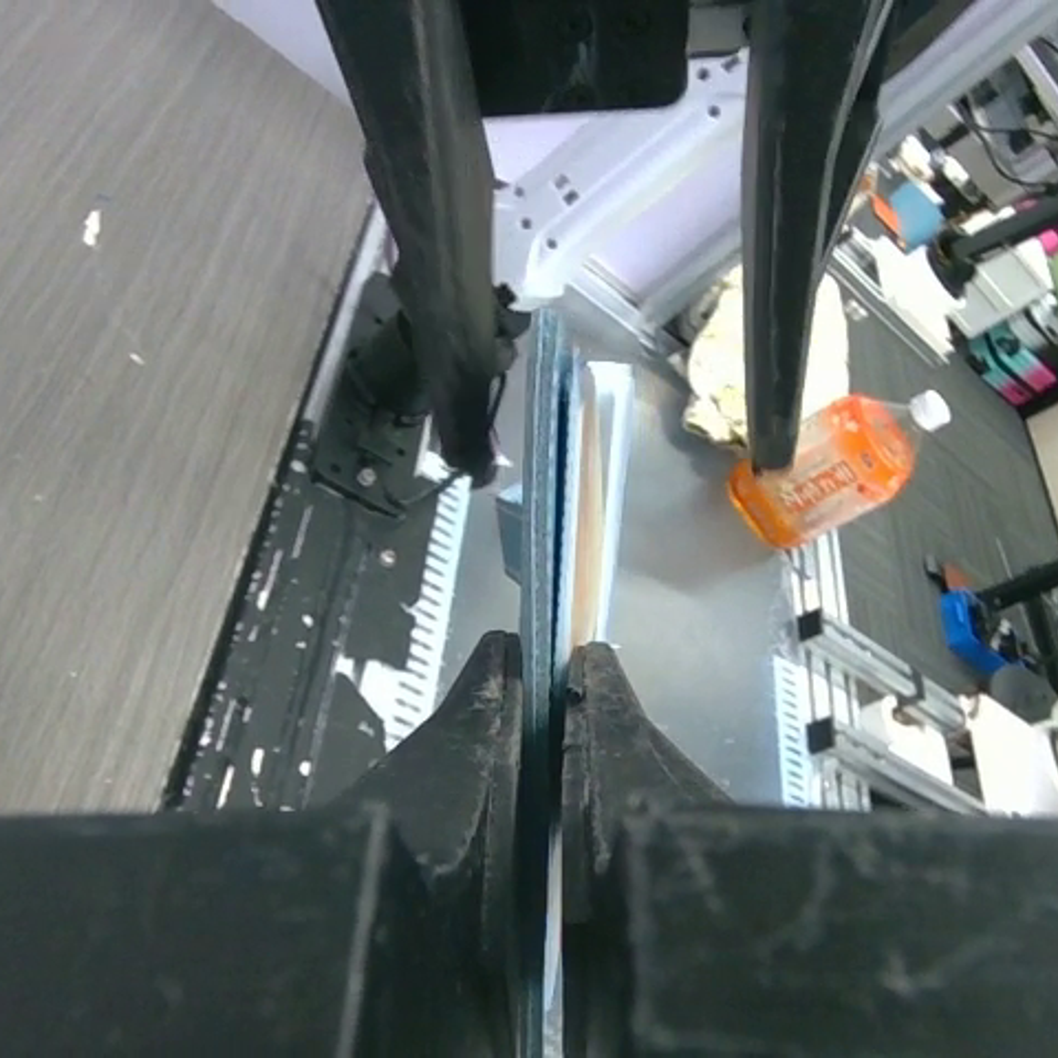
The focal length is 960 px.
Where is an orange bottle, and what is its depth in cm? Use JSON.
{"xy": [854, 461], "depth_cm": 82.8}
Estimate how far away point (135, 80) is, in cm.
63.6
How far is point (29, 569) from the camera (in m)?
0.452
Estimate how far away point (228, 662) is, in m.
0.500
